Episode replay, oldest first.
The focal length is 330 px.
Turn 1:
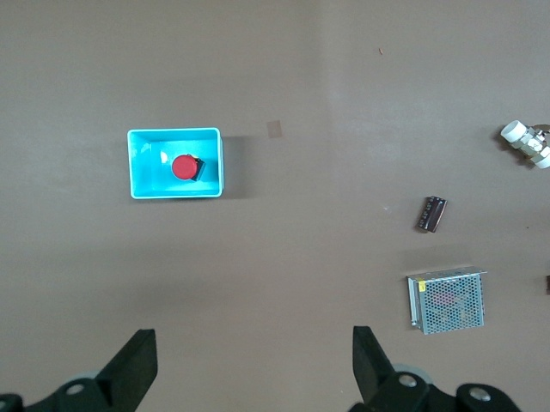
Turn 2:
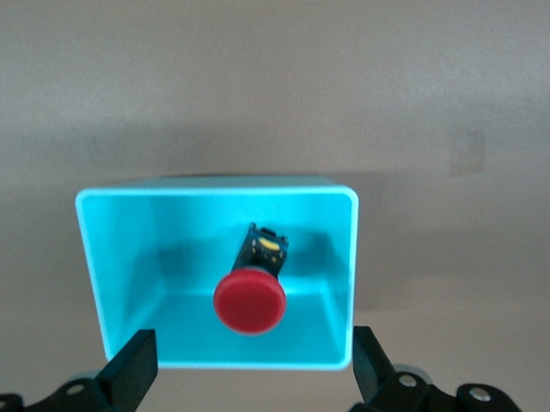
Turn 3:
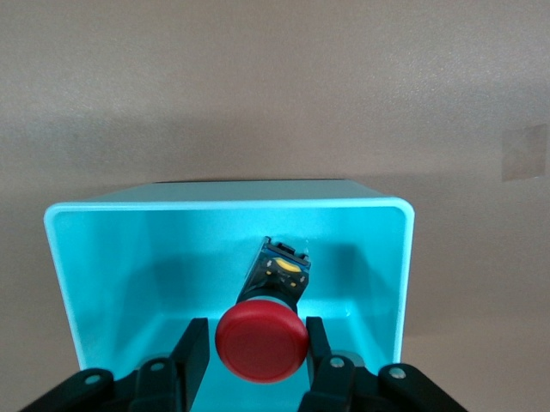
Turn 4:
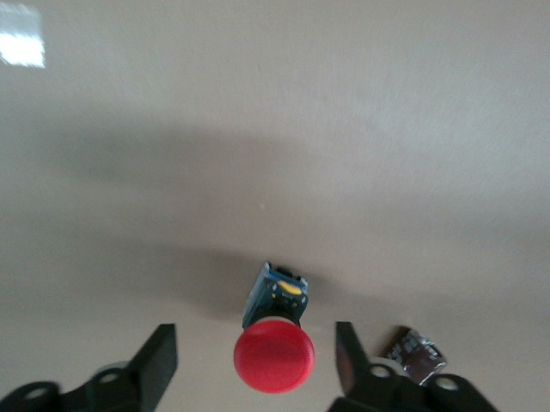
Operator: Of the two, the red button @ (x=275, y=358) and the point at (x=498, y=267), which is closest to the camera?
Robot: the red button @ (x=275, y=358)
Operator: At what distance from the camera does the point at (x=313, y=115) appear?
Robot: 20.4 cm
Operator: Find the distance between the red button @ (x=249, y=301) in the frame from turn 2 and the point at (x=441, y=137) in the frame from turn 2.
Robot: 16.5 cm
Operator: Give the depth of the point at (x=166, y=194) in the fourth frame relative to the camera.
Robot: 21.5 cm
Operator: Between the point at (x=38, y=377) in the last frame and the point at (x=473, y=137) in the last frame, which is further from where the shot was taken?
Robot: the point at (x=38, y=377) in the last frame
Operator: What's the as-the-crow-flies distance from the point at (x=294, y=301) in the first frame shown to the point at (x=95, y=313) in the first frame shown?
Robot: 36.9 cm
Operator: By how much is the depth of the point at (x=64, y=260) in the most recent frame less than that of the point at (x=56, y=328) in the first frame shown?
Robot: 38.9 cm
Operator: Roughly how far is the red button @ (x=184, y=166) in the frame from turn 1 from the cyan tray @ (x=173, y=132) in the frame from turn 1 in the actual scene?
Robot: 6.1 cm
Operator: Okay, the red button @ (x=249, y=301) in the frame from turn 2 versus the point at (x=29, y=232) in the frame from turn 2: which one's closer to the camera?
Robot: the red button @ (x=249, y=301) in the frame from turn 2
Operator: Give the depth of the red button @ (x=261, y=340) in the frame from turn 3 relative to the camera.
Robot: 13.2 cm
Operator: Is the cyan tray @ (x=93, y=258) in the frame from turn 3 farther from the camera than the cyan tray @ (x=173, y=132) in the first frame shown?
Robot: no
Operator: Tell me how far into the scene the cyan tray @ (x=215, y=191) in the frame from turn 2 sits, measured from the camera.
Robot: 16.7 cm
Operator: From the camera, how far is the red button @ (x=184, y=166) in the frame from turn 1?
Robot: 51.4 cm
